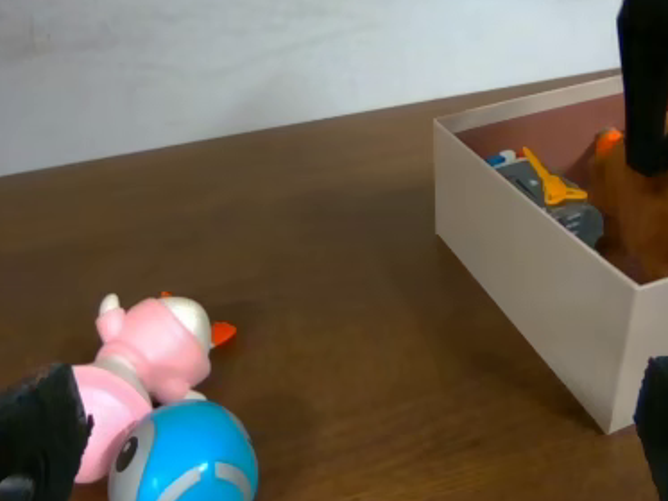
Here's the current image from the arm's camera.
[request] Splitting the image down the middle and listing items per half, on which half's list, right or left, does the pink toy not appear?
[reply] Right
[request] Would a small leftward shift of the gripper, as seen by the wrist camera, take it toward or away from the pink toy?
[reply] Toward
